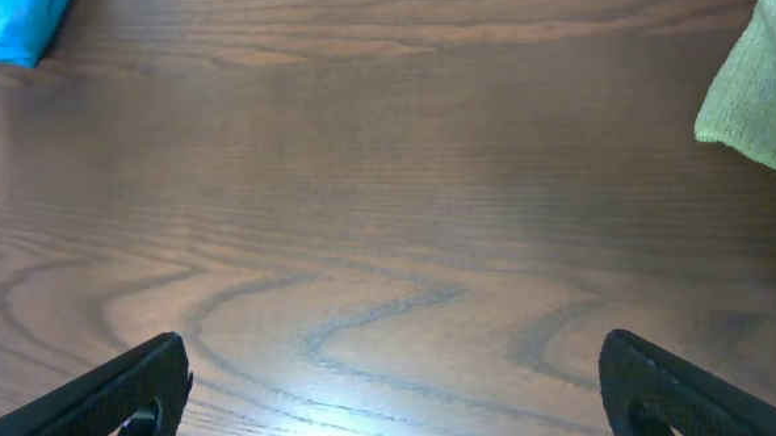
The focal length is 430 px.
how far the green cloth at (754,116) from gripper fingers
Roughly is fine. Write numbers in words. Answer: two hundred sixty-six millimetres
